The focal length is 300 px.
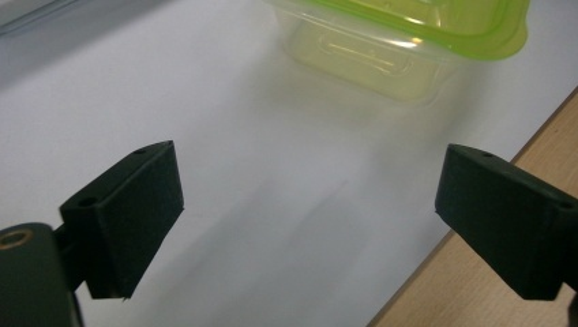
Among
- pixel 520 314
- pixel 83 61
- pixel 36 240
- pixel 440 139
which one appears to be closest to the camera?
pixel 36 240

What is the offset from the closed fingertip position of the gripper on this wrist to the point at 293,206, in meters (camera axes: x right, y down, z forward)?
(-0.008, 0.013, 0.019)

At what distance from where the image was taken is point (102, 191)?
6.9cm

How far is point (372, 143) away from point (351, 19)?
0.087 meters

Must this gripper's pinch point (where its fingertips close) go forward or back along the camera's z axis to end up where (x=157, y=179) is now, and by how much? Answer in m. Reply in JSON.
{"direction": "back", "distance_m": 0.026}

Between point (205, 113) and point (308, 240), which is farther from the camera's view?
point (205, 113)

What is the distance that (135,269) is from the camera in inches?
2.99

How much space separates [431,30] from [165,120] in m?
0.161

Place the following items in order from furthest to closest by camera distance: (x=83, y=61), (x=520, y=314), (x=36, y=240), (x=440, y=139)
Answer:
(x=83, y=61)
(x=440, y=139)
(x=520, y=314)
(x=36, y=240)

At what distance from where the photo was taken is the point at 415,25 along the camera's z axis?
0.575 ft

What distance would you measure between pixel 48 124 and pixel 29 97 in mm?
24

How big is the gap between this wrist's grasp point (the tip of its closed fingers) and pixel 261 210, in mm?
32

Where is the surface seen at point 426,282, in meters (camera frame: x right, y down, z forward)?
(0.056, 0.049, 0.119)

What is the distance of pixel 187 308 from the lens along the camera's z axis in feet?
0.370

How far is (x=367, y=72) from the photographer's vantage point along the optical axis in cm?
16.5

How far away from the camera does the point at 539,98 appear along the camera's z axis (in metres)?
0.158

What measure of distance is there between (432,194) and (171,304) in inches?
4.73

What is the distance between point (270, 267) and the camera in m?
0.120

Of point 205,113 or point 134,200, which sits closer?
point 134,200

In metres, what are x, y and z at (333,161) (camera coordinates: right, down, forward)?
(0.022, -0.001, 0.141)

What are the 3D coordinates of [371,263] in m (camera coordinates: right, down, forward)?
(0.034, 0.041, 0.121)

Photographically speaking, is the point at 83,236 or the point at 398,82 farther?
the point at 398,82

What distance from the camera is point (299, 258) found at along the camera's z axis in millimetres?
121

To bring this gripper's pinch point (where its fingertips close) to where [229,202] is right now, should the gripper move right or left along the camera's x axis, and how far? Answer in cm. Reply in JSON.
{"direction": "left", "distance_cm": 3.7}

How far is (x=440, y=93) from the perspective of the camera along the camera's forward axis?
0.522 feet

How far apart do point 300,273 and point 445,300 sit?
2.29 inches

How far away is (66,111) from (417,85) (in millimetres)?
188
